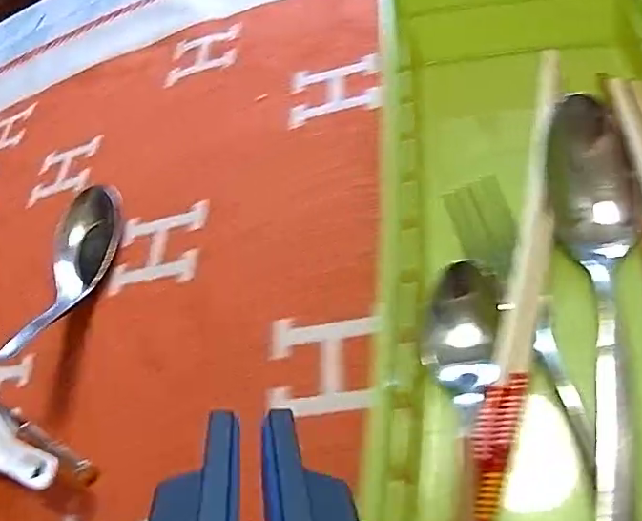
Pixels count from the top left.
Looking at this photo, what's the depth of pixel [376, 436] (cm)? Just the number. 14.1
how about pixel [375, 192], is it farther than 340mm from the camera no
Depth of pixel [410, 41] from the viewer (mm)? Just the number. 261
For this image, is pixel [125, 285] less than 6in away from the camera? no
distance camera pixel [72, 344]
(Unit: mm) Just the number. 253
